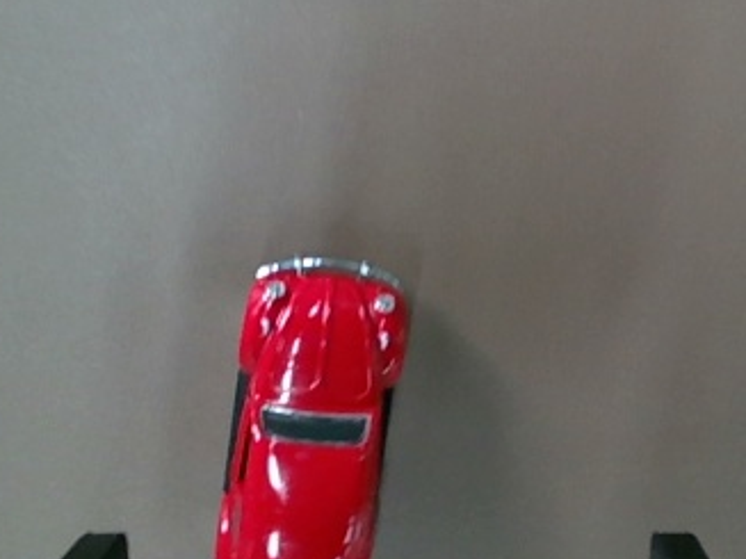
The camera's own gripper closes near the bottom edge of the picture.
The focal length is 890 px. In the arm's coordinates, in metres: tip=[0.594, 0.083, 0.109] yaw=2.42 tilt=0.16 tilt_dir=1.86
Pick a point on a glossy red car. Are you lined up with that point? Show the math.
Glossy red car: at (327, 325)
Where the gripper would land: (371, 390)
Offset right in the image ~ -0.012 m
Offset up in the image ~ 0.019 m
Image right, in the arm's axes = (cos(yaw), sin(yaw)) = (cos(2.42), sin(2.42)) = (-0.751, 0.661)
Image up, in the arm's axes = (-sin(yaw), cos(yaw)) = (-0.661, -0.751)
Move = offset right * image right + offset up * image up = -0.012 * (-0.751, 0.661) + 0.019 * (-0.661, -0.751) = (-0.004, -0.022) m
New position = tip + move = (0.594, 0.083) + (-0.004, -0.022) = (0.590, 0.061) m
Length of the move = sqrt((-0.004)**2 + (-0.022)**2) = 0.022 m
Lined up (within 0.02 m)? 0.022 >= 0.02, so no
